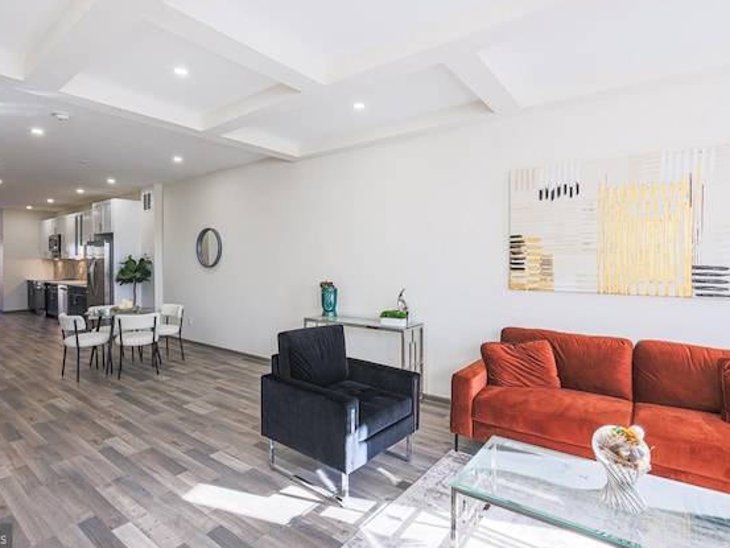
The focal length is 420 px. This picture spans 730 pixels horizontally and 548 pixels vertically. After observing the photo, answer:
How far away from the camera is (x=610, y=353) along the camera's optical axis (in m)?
3.09

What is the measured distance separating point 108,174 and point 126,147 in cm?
190

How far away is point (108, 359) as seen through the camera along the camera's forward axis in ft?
16.6

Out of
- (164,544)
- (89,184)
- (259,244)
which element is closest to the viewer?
(164,544)

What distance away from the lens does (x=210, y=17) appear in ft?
7.20

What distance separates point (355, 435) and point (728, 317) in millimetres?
2663

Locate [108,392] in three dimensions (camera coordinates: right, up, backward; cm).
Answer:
(-272, -126, -431)

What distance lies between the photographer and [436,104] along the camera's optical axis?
3746 millimetres

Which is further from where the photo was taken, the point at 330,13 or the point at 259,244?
the point at 259,244

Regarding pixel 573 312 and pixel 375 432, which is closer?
pixel 375 432

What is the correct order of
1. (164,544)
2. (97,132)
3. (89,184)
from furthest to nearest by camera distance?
(89,184) > (97,132) > (164,544)

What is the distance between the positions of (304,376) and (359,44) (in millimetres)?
2265

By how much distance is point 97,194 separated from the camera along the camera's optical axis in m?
8.33

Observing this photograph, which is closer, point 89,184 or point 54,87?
point 54,87

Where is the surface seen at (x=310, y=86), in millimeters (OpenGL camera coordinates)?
(-398, 1363, -3019)

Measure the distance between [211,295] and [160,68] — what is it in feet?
13.2

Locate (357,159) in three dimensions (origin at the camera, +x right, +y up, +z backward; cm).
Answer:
(-10, 130, -472)

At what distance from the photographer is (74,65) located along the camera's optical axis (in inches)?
102

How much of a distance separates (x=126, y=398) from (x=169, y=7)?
369cm

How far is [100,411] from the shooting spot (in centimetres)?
379

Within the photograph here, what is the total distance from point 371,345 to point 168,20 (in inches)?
139

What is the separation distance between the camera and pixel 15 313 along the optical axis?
32.9ft

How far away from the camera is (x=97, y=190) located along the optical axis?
784 centimetres
